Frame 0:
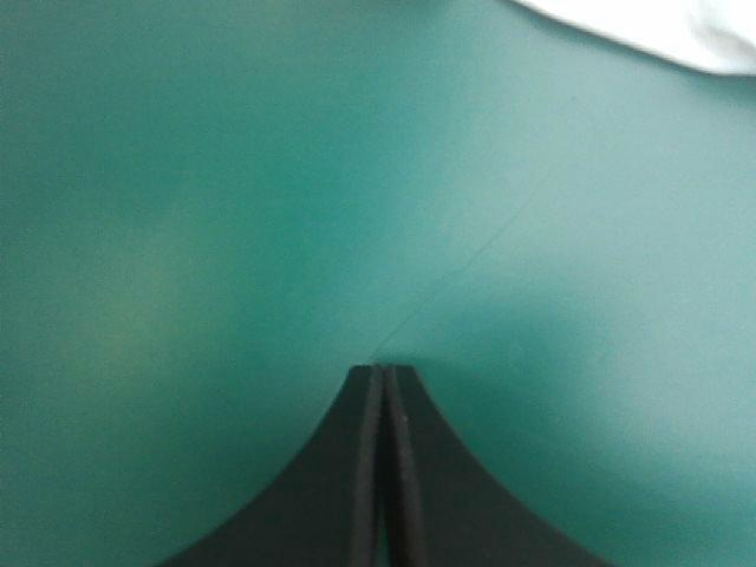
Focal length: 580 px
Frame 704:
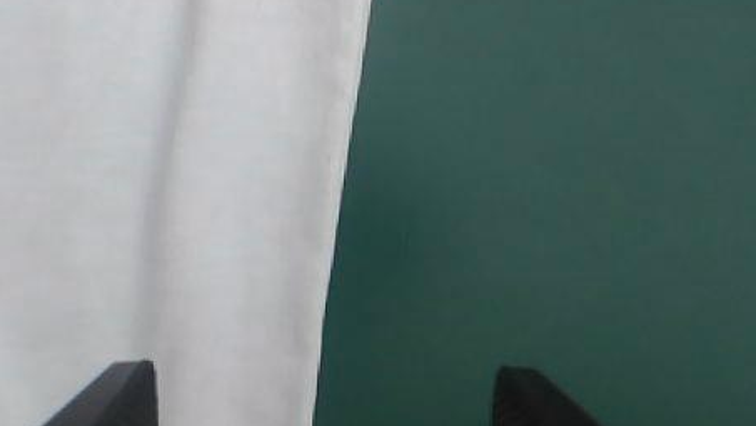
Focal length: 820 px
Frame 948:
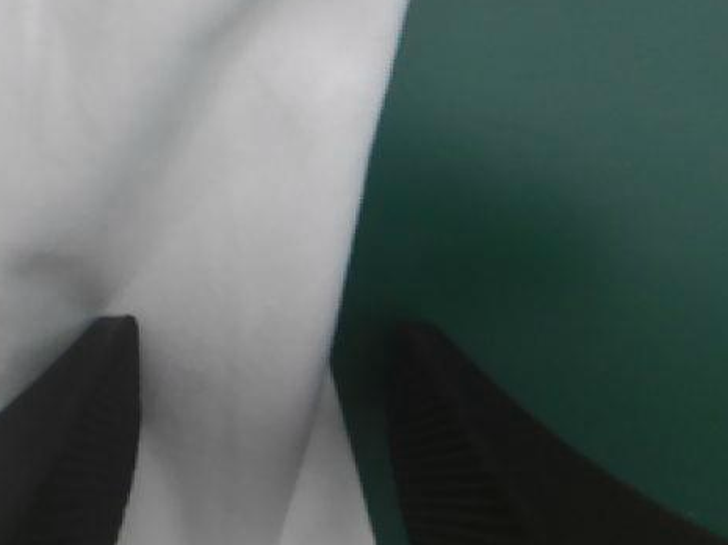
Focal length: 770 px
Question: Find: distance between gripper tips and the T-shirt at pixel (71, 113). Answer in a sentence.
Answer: Measured from the fingertips, the T-shirt at pixel (71, 113) is 5cm away.

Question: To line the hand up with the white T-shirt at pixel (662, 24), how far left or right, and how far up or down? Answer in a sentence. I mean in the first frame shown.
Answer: The alignment correction needed for the white T-shirt at pixel (662, 24) in the gripper's own frame is 5cm to the right and 7cm up.

